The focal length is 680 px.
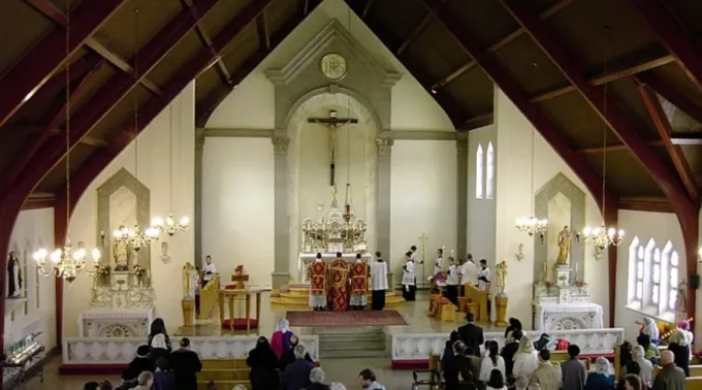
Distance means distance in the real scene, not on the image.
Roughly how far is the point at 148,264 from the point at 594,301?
12.6 meters

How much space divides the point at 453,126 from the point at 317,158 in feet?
16.7

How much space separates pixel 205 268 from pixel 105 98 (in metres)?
8.03

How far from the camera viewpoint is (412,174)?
24188 millimetres

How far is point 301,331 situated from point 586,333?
7064 millimetres

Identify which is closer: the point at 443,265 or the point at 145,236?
the point at 145,236

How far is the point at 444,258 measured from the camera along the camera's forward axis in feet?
78.8

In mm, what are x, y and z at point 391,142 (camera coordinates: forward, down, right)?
(23766, -1815, 1420)

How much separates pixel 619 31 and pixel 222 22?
9051mm

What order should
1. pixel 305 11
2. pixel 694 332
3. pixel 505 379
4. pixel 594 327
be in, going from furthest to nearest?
pixel 305 11 → pixel 594 327 → pixel 694 332 → pixel 505 379

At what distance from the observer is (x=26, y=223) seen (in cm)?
1586

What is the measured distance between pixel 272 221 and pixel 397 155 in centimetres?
498

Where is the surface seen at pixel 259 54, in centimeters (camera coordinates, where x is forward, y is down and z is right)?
(2267, -468, -303)

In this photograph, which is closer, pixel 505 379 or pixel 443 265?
pixel 505 379

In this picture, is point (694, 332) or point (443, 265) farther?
point (443, 265)

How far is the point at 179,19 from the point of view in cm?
1408

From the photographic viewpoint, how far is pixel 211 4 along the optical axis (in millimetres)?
14055

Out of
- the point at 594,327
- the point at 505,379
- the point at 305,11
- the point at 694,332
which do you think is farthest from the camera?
the point at 305,11

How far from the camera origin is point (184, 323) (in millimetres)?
17969

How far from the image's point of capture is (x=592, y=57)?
48.5ft

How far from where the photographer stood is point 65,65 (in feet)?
38.2

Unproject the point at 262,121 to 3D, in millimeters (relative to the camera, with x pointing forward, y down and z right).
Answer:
(23328, -2523, -3016)

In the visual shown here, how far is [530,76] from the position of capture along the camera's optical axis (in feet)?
58.4
